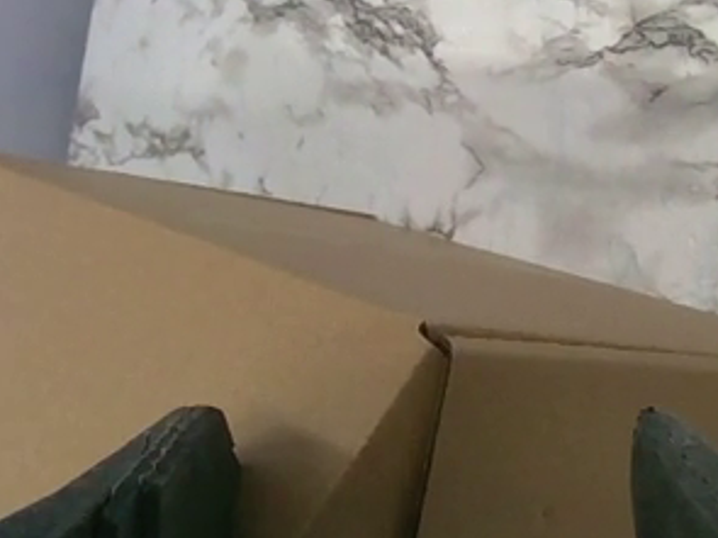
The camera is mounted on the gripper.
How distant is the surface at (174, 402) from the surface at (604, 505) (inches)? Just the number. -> 2.8
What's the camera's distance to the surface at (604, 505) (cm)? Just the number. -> 17.0
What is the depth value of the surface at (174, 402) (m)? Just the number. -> 0.170
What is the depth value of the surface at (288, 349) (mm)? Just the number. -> 159
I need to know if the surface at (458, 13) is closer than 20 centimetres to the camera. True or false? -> False
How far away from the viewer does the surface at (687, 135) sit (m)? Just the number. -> 0.330
